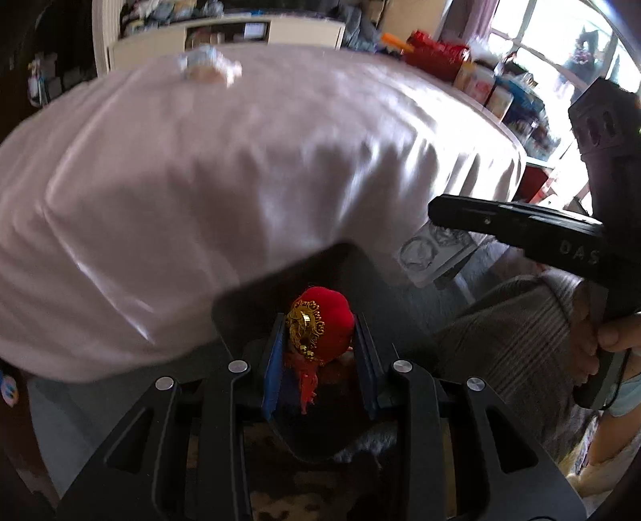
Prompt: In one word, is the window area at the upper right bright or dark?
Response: Bright

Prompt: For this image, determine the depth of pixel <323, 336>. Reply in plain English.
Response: Pixel <323, 336> sits about 0.100 m away.

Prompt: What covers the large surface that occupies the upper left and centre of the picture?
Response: It is covered by a shiny, pale pink cloth.

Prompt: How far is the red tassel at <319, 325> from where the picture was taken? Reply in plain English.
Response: Depth: 0.101 m.

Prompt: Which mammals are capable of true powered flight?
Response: Bats are the only mammals capable of true powered flight.

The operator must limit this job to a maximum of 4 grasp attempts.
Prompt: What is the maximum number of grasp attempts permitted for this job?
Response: The maximum permitted is 4 grasp attempts.

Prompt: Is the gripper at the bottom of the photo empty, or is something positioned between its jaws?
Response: A red ornament with gold decoration is positioned between its jaws.

